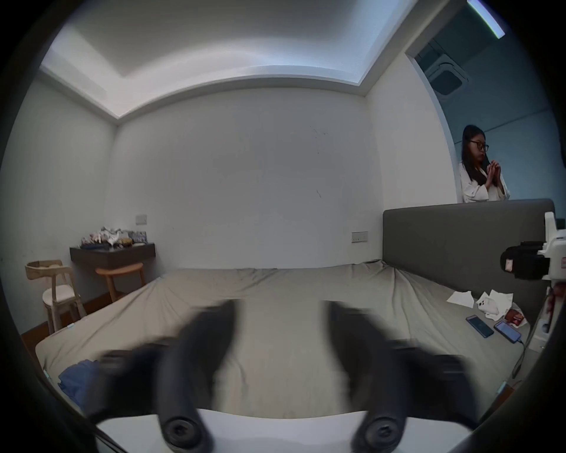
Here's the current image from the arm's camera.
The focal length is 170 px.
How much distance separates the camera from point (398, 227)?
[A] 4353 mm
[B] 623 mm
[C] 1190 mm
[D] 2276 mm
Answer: C
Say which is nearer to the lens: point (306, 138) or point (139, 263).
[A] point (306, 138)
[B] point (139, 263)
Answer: B
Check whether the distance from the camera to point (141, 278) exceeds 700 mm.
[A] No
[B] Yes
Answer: B
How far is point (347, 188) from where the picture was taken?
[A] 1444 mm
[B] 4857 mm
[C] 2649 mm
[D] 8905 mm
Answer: A
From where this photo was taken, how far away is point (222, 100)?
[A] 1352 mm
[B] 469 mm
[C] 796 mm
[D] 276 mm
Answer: A
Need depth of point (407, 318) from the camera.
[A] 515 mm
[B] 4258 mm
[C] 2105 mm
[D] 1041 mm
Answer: A
